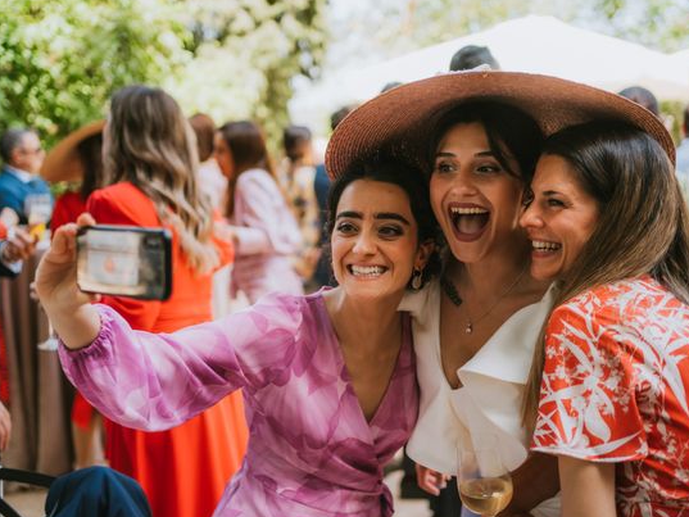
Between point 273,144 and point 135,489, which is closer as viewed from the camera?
point 135,489

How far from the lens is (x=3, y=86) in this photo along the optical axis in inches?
183

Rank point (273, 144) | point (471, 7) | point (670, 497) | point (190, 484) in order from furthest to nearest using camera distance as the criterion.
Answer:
point (471, 7), point (273, 144), point (190, 484), point (670, 497)

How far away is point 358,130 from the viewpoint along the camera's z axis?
2327 millimetres

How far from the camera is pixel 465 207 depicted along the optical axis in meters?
2.10

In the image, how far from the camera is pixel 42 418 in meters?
4.86

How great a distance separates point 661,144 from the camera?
2.03 meters

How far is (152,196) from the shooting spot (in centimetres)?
328

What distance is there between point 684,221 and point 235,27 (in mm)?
15375

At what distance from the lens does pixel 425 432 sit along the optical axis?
2.14 meters

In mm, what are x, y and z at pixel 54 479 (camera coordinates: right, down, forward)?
(-717, 546, 1940)

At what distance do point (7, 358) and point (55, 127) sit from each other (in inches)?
65.4

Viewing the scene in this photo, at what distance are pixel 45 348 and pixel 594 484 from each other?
151 inches

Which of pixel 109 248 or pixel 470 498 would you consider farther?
pixel 470 498

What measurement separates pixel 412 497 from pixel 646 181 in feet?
11.2

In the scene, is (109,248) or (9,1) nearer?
(109,248)

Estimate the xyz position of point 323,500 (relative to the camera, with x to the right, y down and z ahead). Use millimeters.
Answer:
(-54, 638, 2074)

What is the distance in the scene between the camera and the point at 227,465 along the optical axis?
3343 millimetres

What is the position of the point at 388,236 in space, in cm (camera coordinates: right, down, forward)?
(12, -6, 217)

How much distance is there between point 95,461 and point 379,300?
314 centimetres

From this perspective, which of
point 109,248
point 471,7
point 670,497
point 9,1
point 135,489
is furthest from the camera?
point 471,7

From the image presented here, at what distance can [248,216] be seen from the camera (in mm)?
5446

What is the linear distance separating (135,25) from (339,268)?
15.8ft
